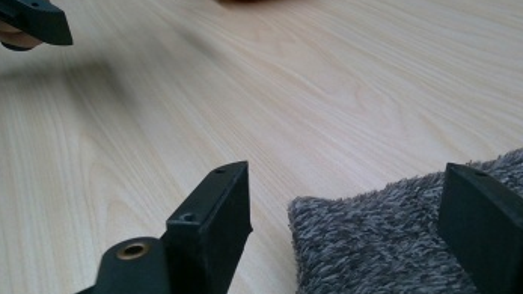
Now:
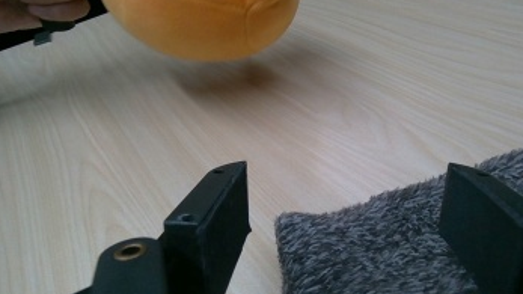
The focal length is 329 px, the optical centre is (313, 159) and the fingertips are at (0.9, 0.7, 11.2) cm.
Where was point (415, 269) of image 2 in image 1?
[436, 261]
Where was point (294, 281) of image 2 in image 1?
[310, 269]
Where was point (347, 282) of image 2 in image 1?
[365, 272]
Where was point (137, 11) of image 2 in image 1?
out of view
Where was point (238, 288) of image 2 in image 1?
[247, 272]
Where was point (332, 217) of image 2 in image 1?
[349, 204]
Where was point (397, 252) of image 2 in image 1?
[416, 243]
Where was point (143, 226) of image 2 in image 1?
[147, 204]
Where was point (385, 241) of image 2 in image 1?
[403, 231]
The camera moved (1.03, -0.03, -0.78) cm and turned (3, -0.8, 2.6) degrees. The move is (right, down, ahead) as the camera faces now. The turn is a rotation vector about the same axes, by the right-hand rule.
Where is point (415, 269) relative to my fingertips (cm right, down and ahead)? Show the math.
Match in image 1: (436, 261)
Lens distortion: small
Without the rotation = (436, 261) rotated by (-3, 0.8, -2.6) degrees = (448, 275)
Shift in x = 448 - 415 = 33 px
Pixels from centre = 448 - 313 = 135 px
Depth = (focal length × move right - pixels from centre × move ahead) / shift = (329 × 1.03 - 135 × (-0.78)) / 33 = (338.87 - (-105.3)) / 33 = 444.17 / 33 = 13.5 cm
Right of the camera = (x - centre x) × depth / focal length = (415 - 313) × 13.5 / 329 = 4.2 cm
Down from the camera = (y - centre y) × depth / focal length = (269 - 159) × 13.5 / 329 = 4.5 cm
From the fingertips = (right, down, depth) - fingertips = (4.2, 4.5, 13.5) - (0.9, 0.7, 11.2) = (3.3, 3.8, 2.3) cm
Between the fingers? no
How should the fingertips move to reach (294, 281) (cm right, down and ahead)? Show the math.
Match in image 1: (310, 269)
Lens distortion: small
Without the rotation = (310, 269) rotated by (-3, 0.8, -2.6) degrees = (320, 288)
Shift in x = 320 - 294 = 26 px
Pixels from centre = 320 - 313 = 7 px
Depth = (focal length × move right - pixels from centre × move ahead) / shift = (329 × 1.03 - 7 × (-0.78)) / 26 = (338.87 - (-5.46)) / 26 = 344.33 / 26 = 13.2 cm
Right of the camera = (x - centre x) × depth / focal length = (294 - 313) × 13.2 / 329 = -0.8 cm
Down from the camera = (y - centre y) × depth / focal length = (281 - 159) × 13.2 / 329 = 4.9 cm
From the fingertips = (right, down, depth) - fingertips = (-0.8, 4.9, 13.2) - (0.9, 0.7, 11.2) = (-1.7, 4.2, 2.0) cm
Between the fingers? no
